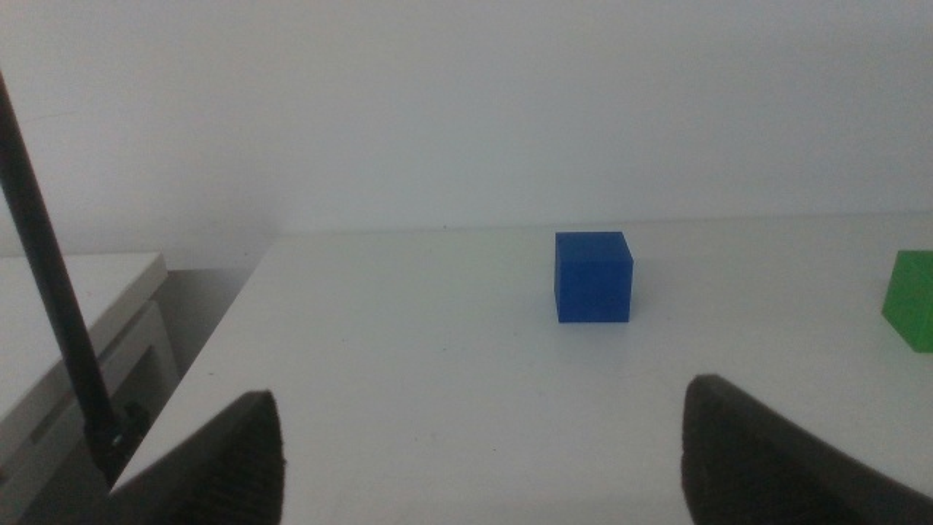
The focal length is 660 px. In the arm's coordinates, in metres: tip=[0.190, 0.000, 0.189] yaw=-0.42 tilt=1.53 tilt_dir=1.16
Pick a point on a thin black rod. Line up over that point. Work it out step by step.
Thin black rod: pixel (54, 277)
Going straight down, the gripper lands: below the image
Error right in the image: about -0.283 m
Error up in the image: about 0.304 m
Image right, in the arm's axes = (cos(yaw), sin(yaw)) = (cos(-0.42), sin(-0.42)) = (0.913, -0.408)
Image up, in the arm's axes = (-sin(yaw), cos(yaw)) = (0.408, 0.913)
Move = error right * image right + error up * image up = -0.283 * (0.913, -0.408) + 0.304 * (0.408, 0.913) = (-0.134, 0.393) m
Target = tip + move = (0.190, 0.000) + (-0.134, 0.393) = (0.056, 0.393) m
Length of the move = sqrt((-0.134)^2 + 0.393^2) = 0.415 m
Lined up already (within 0.02 m)? 0.415 >= 0.02, so no
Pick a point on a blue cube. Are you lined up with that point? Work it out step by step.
Blue cube: pixel (594, 274)
Going straight down, the gripper lands: below the image
Error right in the image: about 0.079 m
Error up in the image: about 0.322 m
Image right, in the arm's axes = (cos(yaw), sin(yaw)) = (cos(-0.42), sin(-0.42)) = (0.913, -0.408)
Image up, in the arm's axes = (-sin(yaw), cos(yaw)) = (0.408, 0.913)
Move = error right * image right + error up * image up = 0.079 * (0.913, -0.408) + 0.322 * (0.408, 0.913) = (0.204, 0.262) m
Target = tip + move = (0.190, 0.000) + (0.204, 0.262) = (0.394, 0.262) m
Length of the move = sqrt(0.204^2 + 0.262^2) = 0.332 m
Lined up (within 0.02 m)? 0.332 >= 0.02, so no
